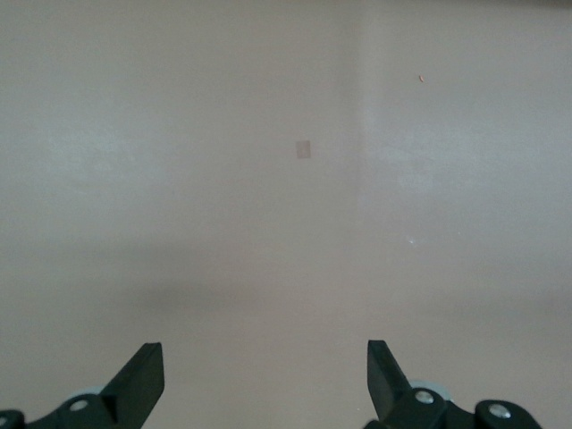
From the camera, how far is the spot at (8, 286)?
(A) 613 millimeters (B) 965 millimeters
A
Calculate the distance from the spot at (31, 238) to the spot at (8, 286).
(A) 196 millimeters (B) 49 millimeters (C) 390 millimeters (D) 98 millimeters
D
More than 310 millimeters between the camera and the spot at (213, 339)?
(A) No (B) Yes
B
